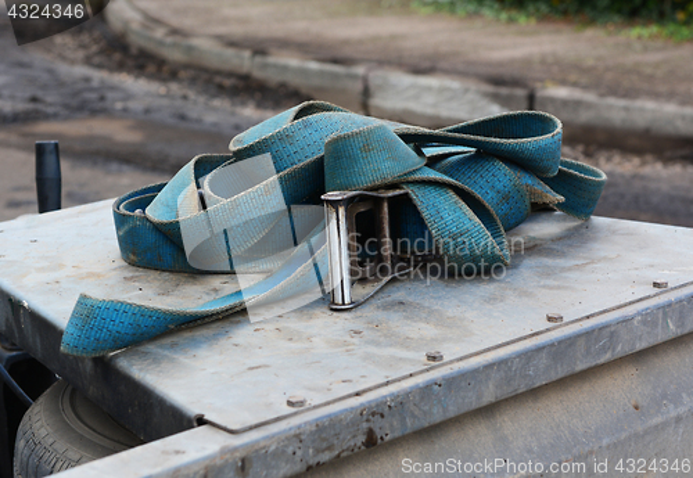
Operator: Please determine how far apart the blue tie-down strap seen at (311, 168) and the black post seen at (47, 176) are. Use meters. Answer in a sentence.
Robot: Measured in 3D, the distance from the blue tie-down strap seen at (311, 168) to the black post seen at (47, 176) is 0.379 m.
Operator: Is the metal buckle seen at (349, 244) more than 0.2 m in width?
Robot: No.
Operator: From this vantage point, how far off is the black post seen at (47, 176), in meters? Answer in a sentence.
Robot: From the lens, the black post seen at (47, 176) is about 1.142 m away.
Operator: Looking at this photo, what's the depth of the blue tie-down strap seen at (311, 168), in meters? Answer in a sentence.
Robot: Relative to the camera, the blue tie-down strap seen at (311, 168) sits at a depth of 0.860 m.
